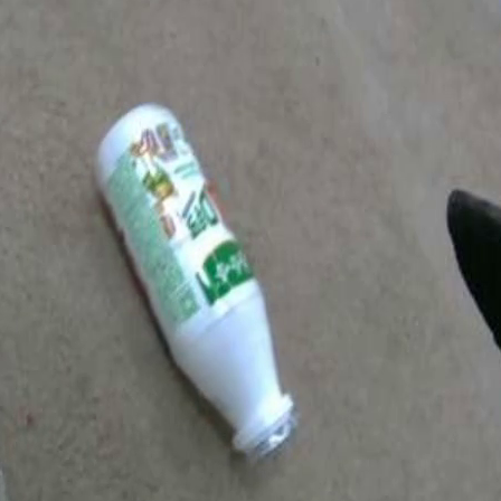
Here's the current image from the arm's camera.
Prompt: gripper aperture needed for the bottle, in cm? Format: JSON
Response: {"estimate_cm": 5.2}

